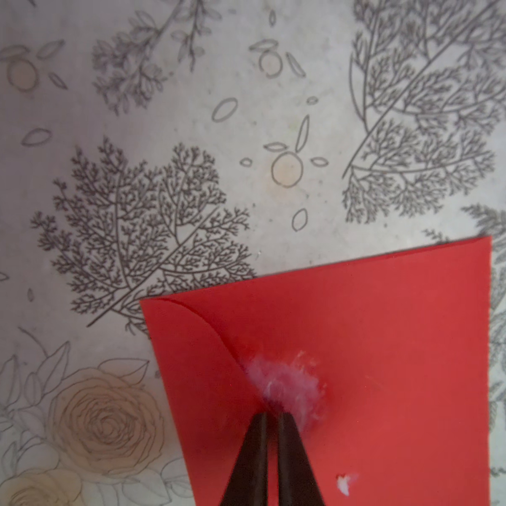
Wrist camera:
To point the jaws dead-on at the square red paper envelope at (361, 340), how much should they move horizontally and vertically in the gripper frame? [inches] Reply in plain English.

To line the gripper up with the square red paper envelope at (361, 340) in its own frame, it should move 1.0 in right and 1.1 in up.

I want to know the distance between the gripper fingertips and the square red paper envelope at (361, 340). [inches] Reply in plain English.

The separation between the fingertips and the square red paper envelope measures 1.5 in.

